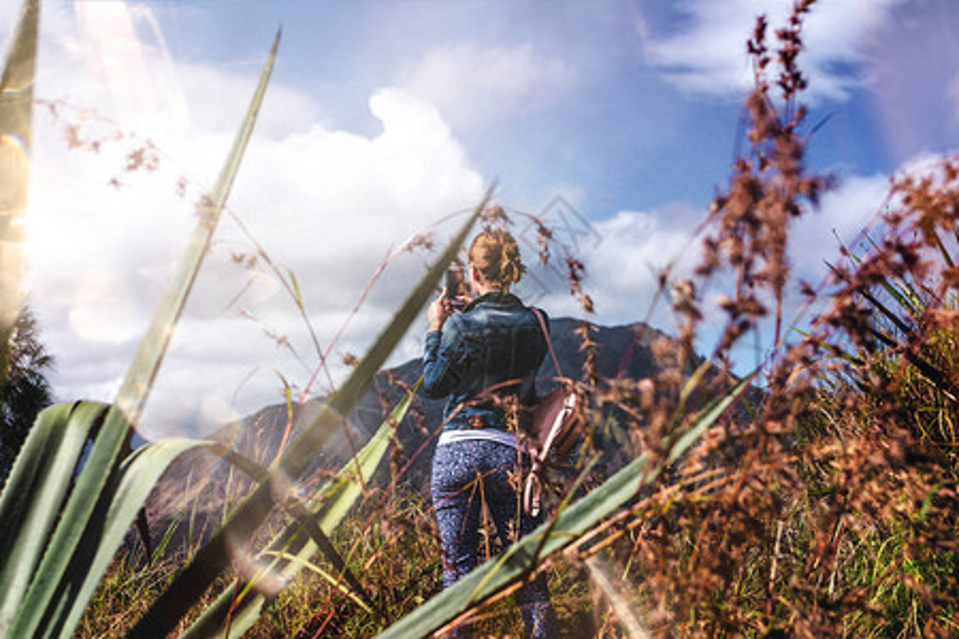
<question>the dark jacket at column 484, row 361 how wide
Give it in m. No need to be exact. Format: JSON</question>
<answer>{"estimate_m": 0.4}</answer>
<question>How much length does the backpack at column 550, row 429 have, in m? No need to be exact. Format: JSON</question>
<answer>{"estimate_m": 0.6}</answer>
<question>Say the depth of the dark jacket at column 484, row 361. Give it in m. No need to be exact. Format: JSON</question>
<answer>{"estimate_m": 3.1}</answer>
<question>Find the real distance, not the image one, between the backpack at column 550, row 429 and the dark jacket at column 484, row 361. Give it in m. No need to be exact. Format: JSON</question>
<answer>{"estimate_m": 0.5}</answer>
